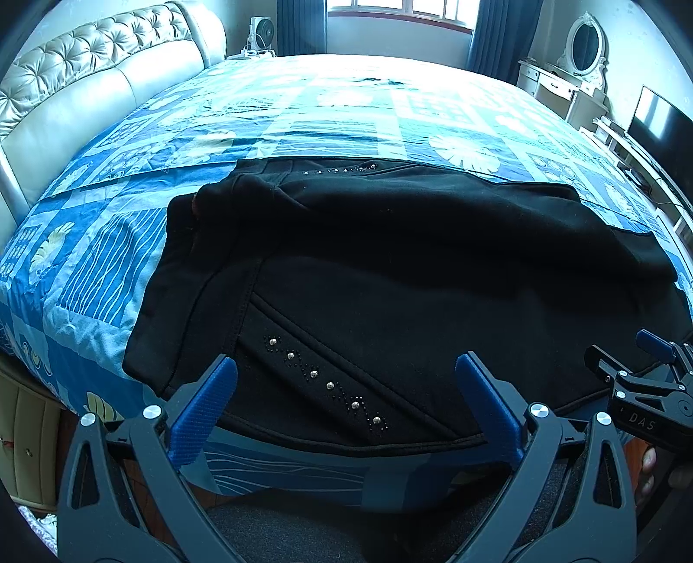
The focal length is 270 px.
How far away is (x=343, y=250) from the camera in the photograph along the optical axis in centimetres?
20.5

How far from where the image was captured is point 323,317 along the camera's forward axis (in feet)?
0.57

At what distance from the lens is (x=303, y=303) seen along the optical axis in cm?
17.9

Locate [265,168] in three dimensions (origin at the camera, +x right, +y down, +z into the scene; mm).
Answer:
(-99, -137, 296)

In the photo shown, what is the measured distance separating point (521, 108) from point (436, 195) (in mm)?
945

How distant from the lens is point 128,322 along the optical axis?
175 millimetres

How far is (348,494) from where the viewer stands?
0.19m

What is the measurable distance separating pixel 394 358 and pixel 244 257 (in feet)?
0.44

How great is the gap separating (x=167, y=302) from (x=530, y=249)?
318mm

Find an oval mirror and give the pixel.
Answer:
[581,48]

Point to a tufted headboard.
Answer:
(87, 69)

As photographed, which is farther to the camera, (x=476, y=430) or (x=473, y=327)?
(x=473, y=327)

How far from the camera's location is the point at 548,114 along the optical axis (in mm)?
750

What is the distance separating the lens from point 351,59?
0.95m

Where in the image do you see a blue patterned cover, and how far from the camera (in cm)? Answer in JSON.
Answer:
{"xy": [303, 113], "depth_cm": 43.6}

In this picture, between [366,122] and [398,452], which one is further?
[366,122]

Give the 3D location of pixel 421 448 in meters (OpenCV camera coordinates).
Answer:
(0.045, 0.100, 0.133)

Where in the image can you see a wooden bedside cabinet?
(26,438)

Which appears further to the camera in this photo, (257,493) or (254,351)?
(257,493)

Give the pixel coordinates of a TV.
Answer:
(658, 121)

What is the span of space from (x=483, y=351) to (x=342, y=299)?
0.11m

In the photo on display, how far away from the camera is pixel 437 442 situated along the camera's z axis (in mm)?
134
